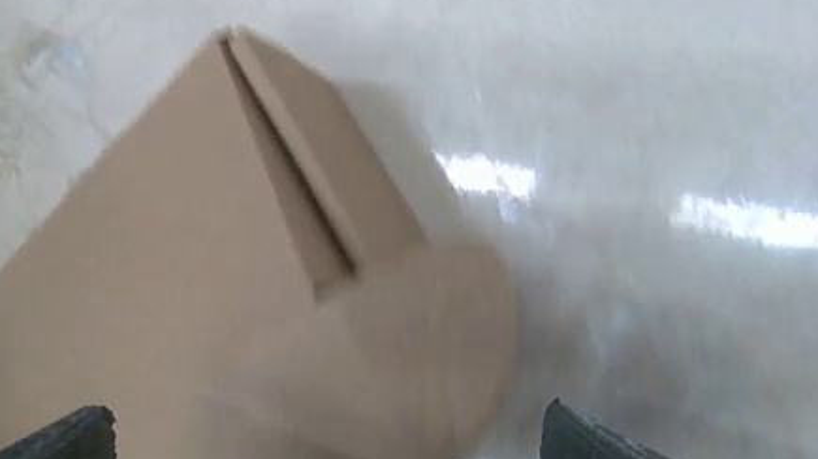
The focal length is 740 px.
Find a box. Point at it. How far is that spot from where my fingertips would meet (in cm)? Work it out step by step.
Where the fingertips would meet: at (323, 418), depth ≈ 14.9 cm
Box: at (243, 200), depth ≈ 18.8 cm
Forward = object depth − fingertip depth = 18.8 − 14.9 = 3.9 cm
Right of the fingertips ≈ -2.1 cm
Down from the fingertips ≈ -5.1 cm
Distance = √(forward² + right² + down²) = √(3.9² + (-2.1)² + (-5.1)²) = 6.8 cm
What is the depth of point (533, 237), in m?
0.212
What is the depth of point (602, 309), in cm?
20.3
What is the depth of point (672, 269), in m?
0.193
